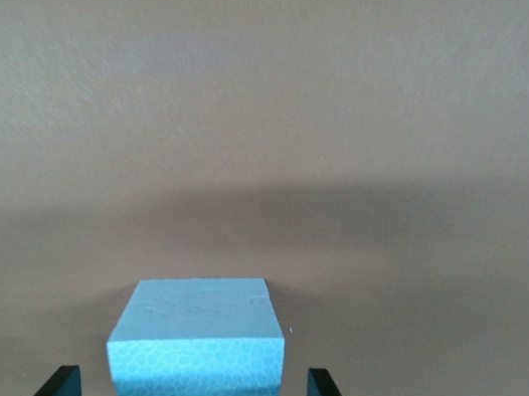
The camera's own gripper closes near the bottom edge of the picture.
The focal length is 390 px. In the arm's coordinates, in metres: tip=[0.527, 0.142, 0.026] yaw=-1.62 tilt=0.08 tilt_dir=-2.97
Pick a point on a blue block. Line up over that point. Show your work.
Blue block: pixel (199, 380)
Spot straight below the gripper: (198, 377)
Offset right in the picture ≈ 0.002 m
Offset up in the picture ≈ 0.016 m
Picture right, in the arm's axes = (cos(yaw), sin(yaw)) = (cos(-1.62), sin(-1.62)) = (-0.049, -0.999)
Picture up, in the arm's axes = (-sin(yaw), cos(yaw)) = (0.999, -0.049)
Move = offset right × picture right + offset up × picture up = 0.002 × (-0.049, -0.999) + 0.016 × (0.999, -0.049) = (0.016, -0.003) m
Target = tip + move = (0.527, 0.142) + (0.016, -0.003) = (0.543, 0.139) m
Distance to move = √(0.016² + (-0.003)²) = 0.016 m
Lined up before the move (within 0.02 m)? 0.016 < 0.02, so yes
